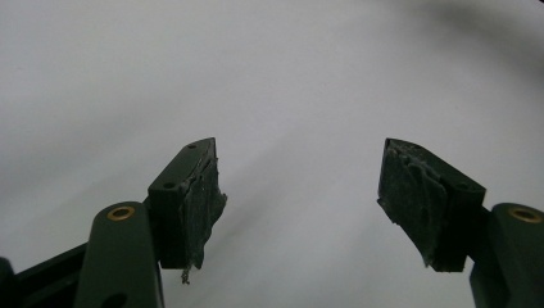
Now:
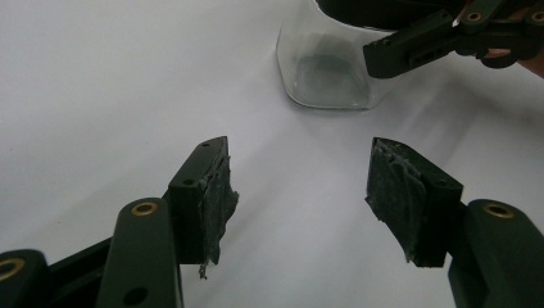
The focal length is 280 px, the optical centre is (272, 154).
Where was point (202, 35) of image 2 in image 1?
[232, 22]
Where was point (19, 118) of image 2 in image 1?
[66, 89]
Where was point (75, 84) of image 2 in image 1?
[115, 61]
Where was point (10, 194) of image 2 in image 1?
[57, 154]
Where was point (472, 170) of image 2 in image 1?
[496, 165]
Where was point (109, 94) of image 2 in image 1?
[145, 72]
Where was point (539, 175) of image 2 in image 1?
out of view
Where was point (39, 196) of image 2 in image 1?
[80, 158]
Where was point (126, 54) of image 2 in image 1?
[162, 37]
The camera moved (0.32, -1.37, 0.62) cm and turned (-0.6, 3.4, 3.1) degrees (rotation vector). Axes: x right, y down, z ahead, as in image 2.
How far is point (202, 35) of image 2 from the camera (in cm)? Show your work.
In image 1: (232, 22)
Lens distortion: small
With the camera's turn undone = (232, 22) rotated by (0.6, -3.4, -3.1) degrees = (207, 20)
Disparity in y = 20 - 35 = -15 px
Pixels from centre = 20 - 154 = -134 px
Depth = (focal length × move down - pixels from centre × move ahead) / disparity = (280 × (-1.37) - (-134) × 0.62) / (-15) = (-383.6 - (-83.08)) / (-15) = -300.52 / (-15) = 20.0 cm
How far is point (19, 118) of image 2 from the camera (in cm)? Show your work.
In image 1: (66, 89)
Lens distortion: small
With the camera's turn undone = (66, 89) rotated by (0.6, -3.4, -3.1) degrees = (35, 95)
Disparity in y = 95 - 118 = -23 px
Pixels from centre = 95 - 154 = -59 px
Depth = (focal length × move down - pixels from centre × move ahead) / disparity = (280 × (-1.37) - (-59) × 0.62) / (-23) = (-383.6 - (-36.58)) / (-23) = -347.02 / (-23) = 15.1 cm
